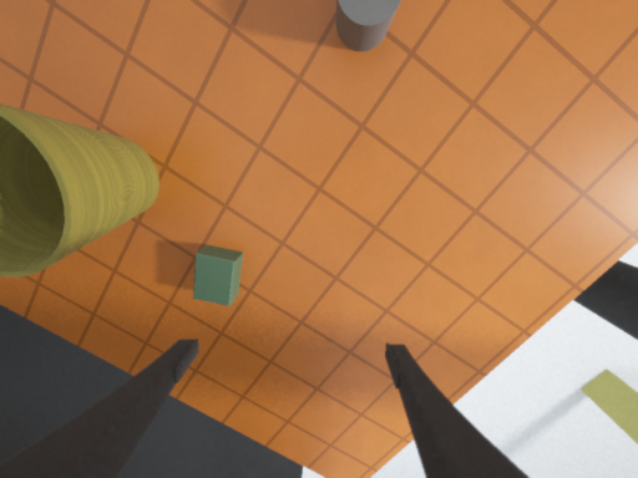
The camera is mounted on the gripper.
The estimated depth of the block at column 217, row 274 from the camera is 0.21 meters.
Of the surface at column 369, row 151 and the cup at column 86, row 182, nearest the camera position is the cup at column 86, row 182.
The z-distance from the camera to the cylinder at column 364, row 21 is 0.15 meters.
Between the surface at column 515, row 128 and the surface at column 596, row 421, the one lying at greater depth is the surface at column 596, row 421.
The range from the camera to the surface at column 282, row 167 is 0.21 meters.
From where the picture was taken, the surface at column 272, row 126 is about 0.20 meters away.
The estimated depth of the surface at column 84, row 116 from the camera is 0.21 meters.
